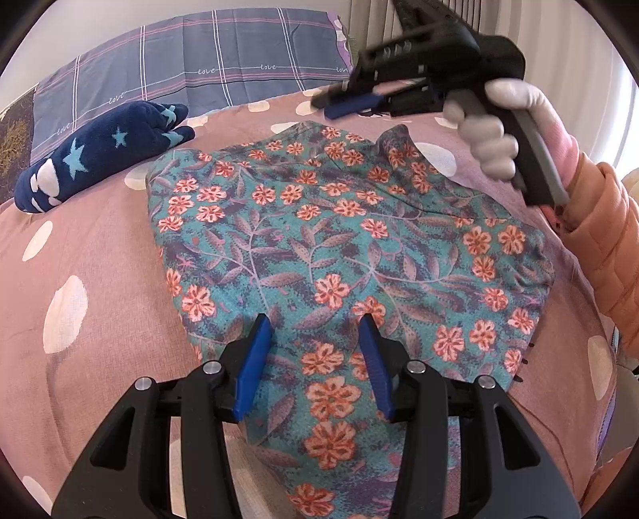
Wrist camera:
Q1. I need to know if point (201, 183) is closer than 80 mm to the camera. Yes or no?
A1. No

Q2. Depth reading at point (114, 257) (mm)?
A2. 144

Q3. Checking: how far is point (501, 177) from my camera right now (mm)?
A3. 145

Q4. Does point (474, 173) or point (294, 232) sit farther from the camera?
A4. point (474, 173)

Q5. Can you tell if point (348, 266) is more than 80 mm away from the camera? Yes or no?
A5. Yes

Q6. Tell me the distance between the camera and point (247, 239). Measure in mm.
A6. 143

Q7. What distance separates point (501, 177) from point (294, 232) (mm)?
A7. 166

